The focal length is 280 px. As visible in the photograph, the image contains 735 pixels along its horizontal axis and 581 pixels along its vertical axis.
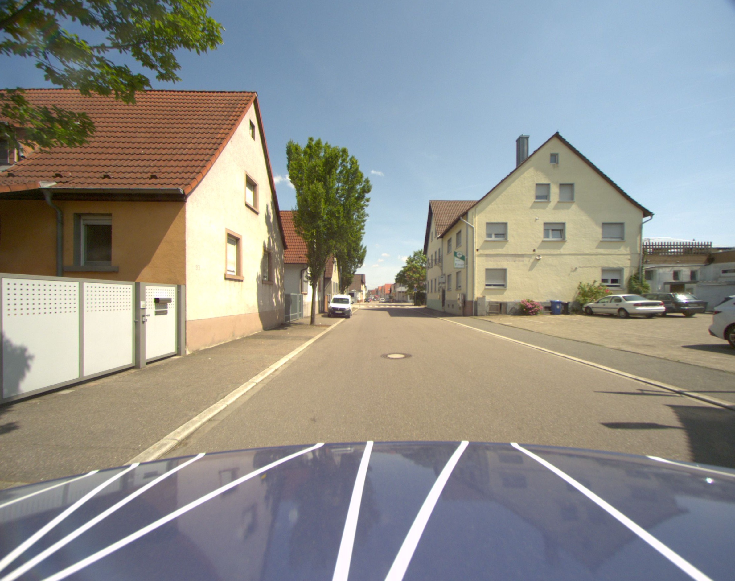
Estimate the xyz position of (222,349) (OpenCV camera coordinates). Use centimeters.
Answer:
(-445, 182, 858)

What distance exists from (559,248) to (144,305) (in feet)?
81.3

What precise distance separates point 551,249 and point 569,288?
10.6ft

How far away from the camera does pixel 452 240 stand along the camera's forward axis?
2649cm

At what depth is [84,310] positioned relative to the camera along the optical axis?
186 inches

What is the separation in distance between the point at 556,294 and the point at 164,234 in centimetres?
2411

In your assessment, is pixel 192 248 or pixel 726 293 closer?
pixel 192 248

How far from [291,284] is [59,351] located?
1672 cm

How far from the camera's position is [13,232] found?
7.10 metres

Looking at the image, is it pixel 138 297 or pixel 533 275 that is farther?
pixel 533 275

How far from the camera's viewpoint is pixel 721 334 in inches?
303

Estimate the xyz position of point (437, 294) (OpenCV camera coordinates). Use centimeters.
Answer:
(838, 52, 3334)

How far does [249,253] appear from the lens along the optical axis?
35.6 feet

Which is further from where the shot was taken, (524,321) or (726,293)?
(726,293)

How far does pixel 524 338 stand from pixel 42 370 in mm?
12772

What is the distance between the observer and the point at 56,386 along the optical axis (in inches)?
169

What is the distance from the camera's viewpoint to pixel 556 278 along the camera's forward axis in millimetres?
21204

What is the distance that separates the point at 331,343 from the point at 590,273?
2148cm

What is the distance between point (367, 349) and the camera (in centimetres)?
892

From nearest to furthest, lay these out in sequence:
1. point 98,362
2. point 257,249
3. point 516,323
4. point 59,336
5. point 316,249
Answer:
point 59,336 → point 98,362 → point 257,249 → point 316,249 → point 516,323

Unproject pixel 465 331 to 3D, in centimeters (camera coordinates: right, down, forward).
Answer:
(470, 196, 1327)

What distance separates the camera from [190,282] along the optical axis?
24.1ft

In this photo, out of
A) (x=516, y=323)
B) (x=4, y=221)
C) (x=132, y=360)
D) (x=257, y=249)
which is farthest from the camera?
(x=516, y=323)
